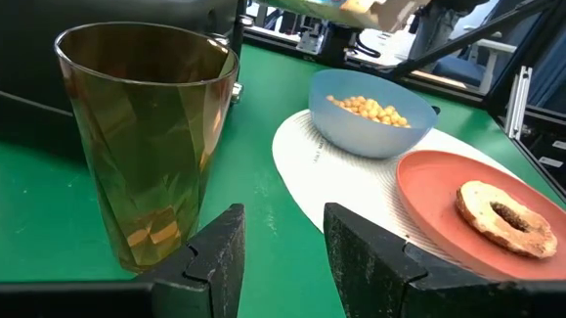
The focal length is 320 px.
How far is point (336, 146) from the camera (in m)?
0.42
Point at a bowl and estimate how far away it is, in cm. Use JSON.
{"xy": [371, 139], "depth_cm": 37.8}
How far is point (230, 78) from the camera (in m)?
0.15
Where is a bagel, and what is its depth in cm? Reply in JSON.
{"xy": [508, 223], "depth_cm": 35.5}
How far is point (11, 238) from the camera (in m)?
0.23
